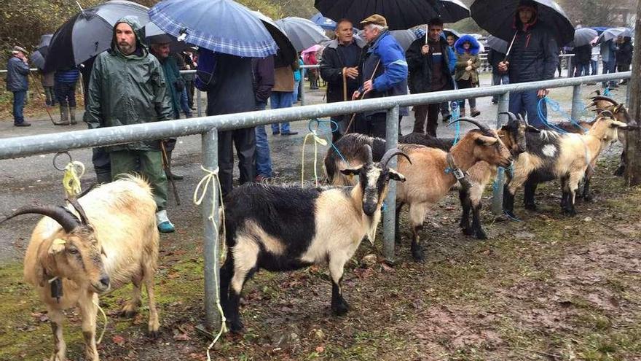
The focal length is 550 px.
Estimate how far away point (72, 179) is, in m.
2.977
